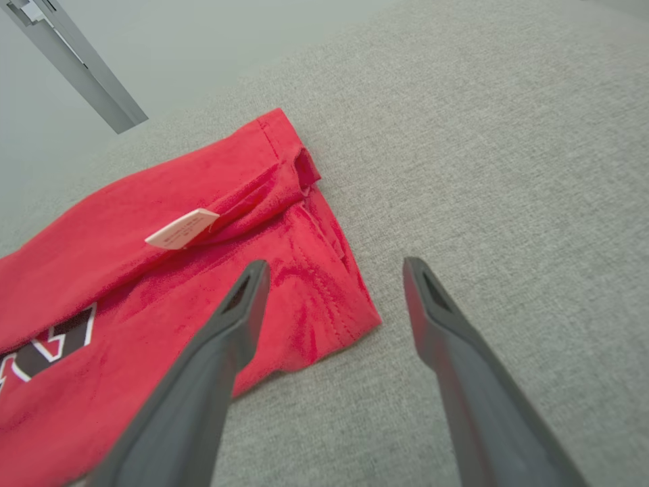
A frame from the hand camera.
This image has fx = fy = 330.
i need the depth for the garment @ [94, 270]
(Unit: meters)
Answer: Approximately 0.187 meters.
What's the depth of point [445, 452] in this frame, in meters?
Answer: Approximately 0.110 meters.
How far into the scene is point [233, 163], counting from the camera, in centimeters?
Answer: Approximately 20.1 centimeters.
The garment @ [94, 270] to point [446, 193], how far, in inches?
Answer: Approximately 7.7 inches.
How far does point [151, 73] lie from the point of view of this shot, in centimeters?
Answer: Approximately 59.5 centimeters.
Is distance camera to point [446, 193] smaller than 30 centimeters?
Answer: Yes.
